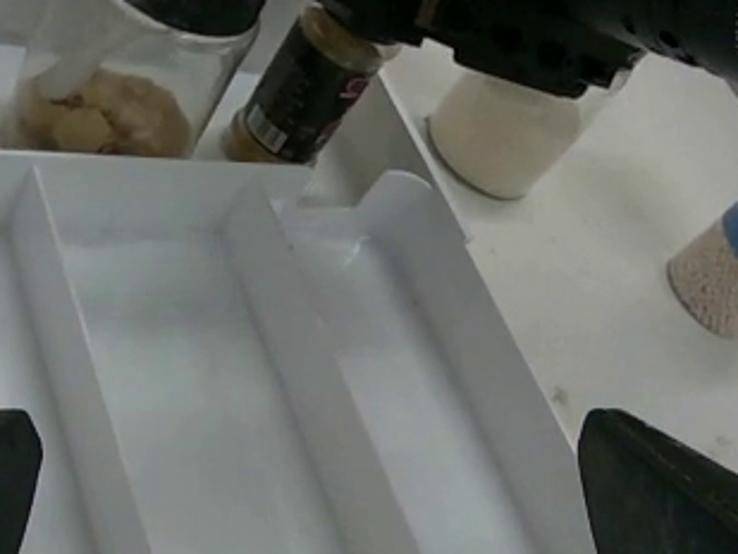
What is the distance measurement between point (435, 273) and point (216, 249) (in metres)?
0.089

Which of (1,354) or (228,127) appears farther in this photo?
(228,127)

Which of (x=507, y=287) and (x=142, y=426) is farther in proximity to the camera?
(x=507, y=287)

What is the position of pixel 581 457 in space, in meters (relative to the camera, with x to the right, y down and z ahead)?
(0.035, 0.030, 0.154)

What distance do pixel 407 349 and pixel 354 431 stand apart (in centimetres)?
7.9

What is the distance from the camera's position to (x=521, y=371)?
0.342 m

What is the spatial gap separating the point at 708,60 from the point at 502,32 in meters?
0.061

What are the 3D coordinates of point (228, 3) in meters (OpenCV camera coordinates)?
(-0.041, -0.079, 0.274)

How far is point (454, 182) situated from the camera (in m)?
0.463

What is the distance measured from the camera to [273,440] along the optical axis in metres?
0.306

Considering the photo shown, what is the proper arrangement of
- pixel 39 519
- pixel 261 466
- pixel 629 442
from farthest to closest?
1. pixel 261 466
2. pixel 39 519
3. pixel 629 442

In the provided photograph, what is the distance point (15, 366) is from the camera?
0.274 meters

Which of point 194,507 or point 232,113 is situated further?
point 232,113

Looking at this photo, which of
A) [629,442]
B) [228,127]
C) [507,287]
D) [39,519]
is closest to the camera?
[629,442]

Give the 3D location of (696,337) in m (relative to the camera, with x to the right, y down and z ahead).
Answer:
(0.171, 0.032, 0.491)

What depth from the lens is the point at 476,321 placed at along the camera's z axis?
0.359 meters

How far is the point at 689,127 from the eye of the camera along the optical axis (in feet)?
2.169

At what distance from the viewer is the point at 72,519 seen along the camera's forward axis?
10.01 inches

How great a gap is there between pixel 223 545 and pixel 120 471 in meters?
0.049

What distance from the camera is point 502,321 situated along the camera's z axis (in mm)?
350

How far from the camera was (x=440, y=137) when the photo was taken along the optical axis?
1.534 ft

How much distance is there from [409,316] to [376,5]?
5.64 inches

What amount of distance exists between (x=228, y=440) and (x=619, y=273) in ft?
0.878
